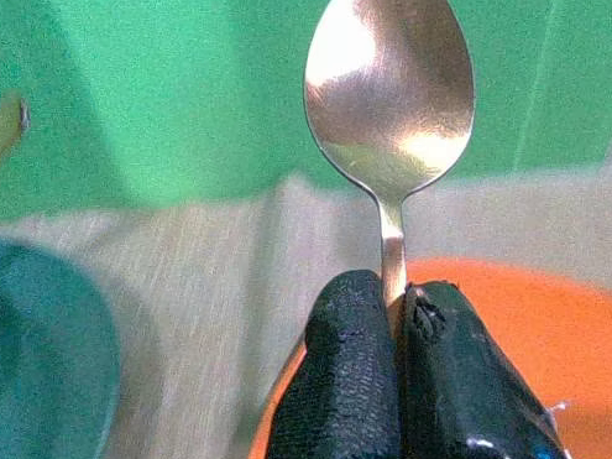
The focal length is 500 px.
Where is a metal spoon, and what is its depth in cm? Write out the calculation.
Pixel: (387, 94)
Edges: (326, 157), (474, 92)
Apparent span = √((474 − 326)² + (157 − 92)²) = 162 px
True span ≈ 4.0 cm
Distance from the camera = focal length × true span / apparent span = 500 × 4.0 / 162 = 12.3 cm
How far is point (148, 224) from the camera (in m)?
0.297
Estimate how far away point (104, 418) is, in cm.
18.0
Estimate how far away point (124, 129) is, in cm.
26.3
